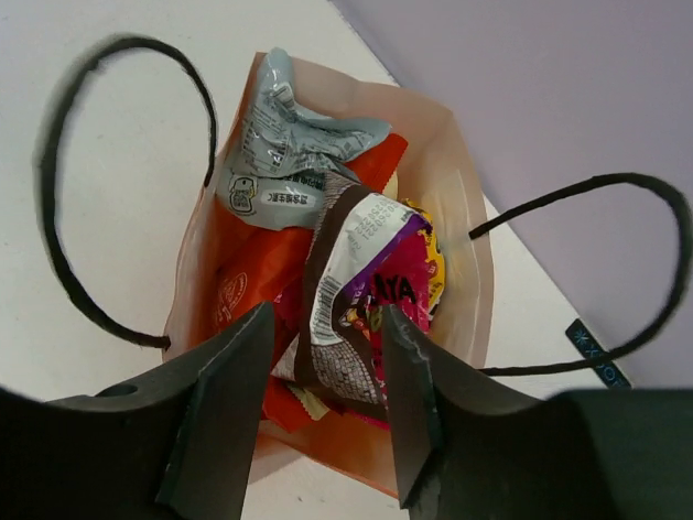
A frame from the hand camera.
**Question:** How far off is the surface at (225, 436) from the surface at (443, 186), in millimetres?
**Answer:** 190 mm.

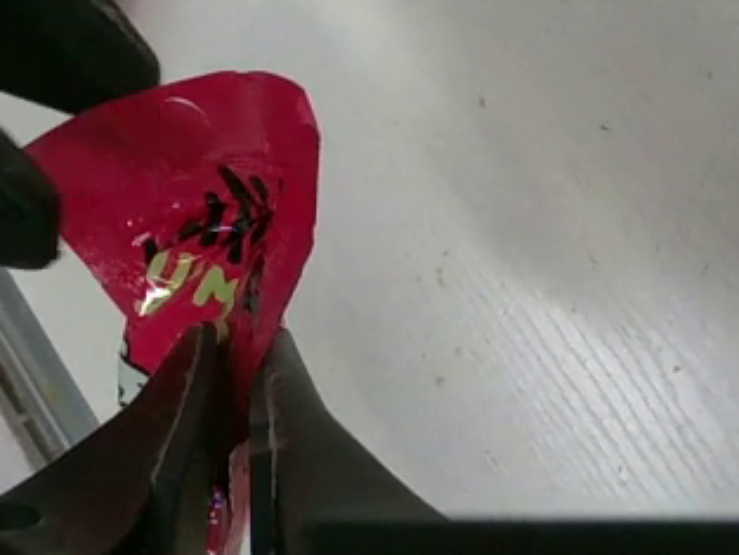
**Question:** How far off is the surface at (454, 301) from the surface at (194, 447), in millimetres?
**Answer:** 207 mm.

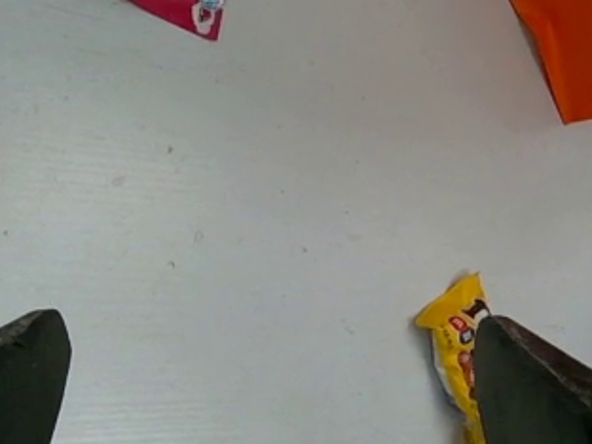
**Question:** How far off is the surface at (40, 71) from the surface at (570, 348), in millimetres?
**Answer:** 423 mm.

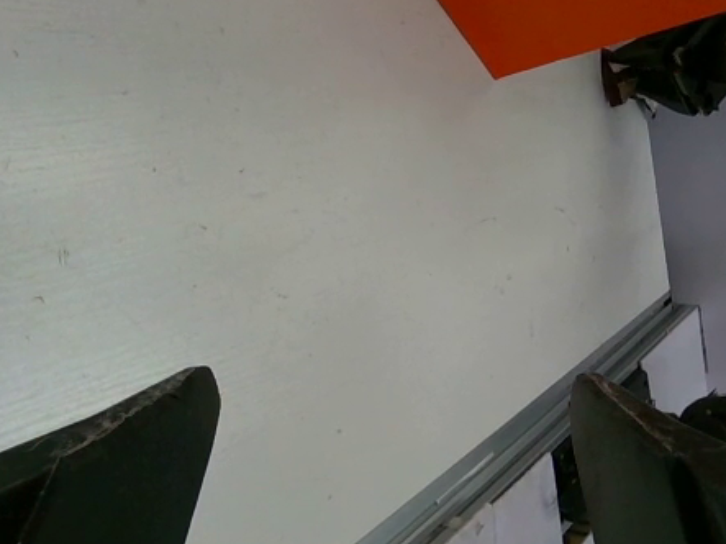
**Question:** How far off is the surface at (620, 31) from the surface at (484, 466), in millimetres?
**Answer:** 319 mm.

